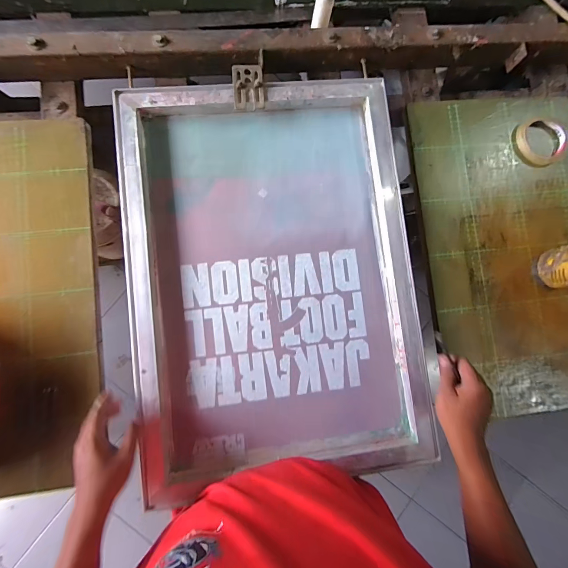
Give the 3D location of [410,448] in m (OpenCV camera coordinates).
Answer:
(0.203, 0.265, 0.499)

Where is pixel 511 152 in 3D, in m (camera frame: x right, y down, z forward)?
(0.438, -0.254, 0.598)

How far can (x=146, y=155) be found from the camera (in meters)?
0.534

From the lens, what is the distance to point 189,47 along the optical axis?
0.515 metres

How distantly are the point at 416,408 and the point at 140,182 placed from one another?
58.5cm

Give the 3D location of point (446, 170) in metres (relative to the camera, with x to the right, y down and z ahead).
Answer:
(0.305, -0.213, 0.583)

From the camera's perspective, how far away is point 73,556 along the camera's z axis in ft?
1.177

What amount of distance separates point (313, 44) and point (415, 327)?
51.4cm

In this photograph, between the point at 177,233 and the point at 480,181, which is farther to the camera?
the point at 480,181

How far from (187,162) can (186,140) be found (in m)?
0.038

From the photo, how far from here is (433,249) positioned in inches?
22.23

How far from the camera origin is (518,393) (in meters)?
0.557

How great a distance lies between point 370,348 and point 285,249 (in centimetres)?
22.7

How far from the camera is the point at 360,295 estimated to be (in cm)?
54.5

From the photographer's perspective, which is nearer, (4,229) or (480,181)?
(4,229)

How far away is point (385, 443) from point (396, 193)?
42.5cm

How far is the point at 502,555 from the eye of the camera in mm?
368

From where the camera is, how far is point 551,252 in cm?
54.5

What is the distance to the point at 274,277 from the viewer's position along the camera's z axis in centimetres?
53.5

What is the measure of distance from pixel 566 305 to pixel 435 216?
302 mm
